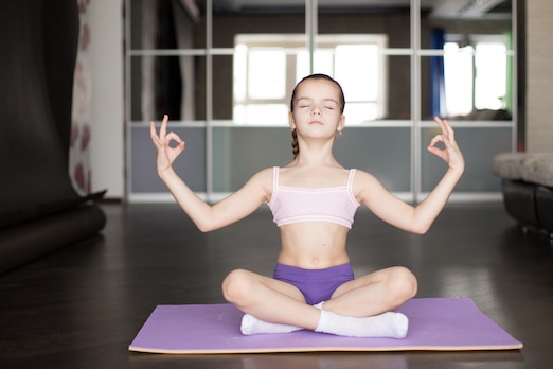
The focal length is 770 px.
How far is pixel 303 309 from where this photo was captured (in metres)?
2.03

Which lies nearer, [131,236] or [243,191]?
[243,191]

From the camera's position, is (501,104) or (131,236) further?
(501,104)

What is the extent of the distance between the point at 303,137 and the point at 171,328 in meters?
0.67

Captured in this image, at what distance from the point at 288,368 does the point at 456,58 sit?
5.73 m

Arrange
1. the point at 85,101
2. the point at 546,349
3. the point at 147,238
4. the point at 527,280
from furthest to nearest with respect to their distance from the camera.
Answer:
the point at 85,101 → the point at 147,238 → the point at 527,280 → the point at 546,349

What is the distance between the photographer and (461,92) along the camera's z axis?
7.09 m

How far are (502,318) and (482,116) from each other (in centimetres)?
499

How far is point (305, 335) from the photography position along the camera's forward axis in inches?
81.8

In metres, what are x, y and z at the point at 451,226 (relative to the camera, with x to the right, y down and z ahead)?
(1.16, 0.28, 5.09)

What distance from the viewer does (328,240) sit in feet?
7.17

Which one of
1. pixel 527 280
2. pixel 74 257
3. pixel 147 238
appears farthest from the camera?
pixel 147 238

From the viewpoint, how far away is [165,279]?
3.17 metres

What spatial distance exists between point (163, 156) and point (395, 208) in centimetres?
67

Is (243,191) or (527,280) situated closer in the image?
(243,191)

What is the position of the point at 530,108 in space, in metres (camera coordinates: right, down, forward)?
(2.34, -0.70, 7.04)

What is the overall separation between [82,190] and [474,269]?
415cm

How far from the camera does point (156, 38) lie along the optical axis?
717 centimetres

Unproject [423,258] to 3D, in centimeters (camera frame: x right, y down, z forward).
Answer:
(70, 35, 368)

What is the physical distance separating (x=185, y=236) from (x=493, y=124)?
3665 millimetres

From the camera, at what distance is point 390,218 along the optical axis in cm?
220

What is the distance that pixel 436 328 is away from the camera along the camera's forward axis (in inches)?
85.2

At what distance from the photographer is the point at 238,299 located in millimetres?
2010
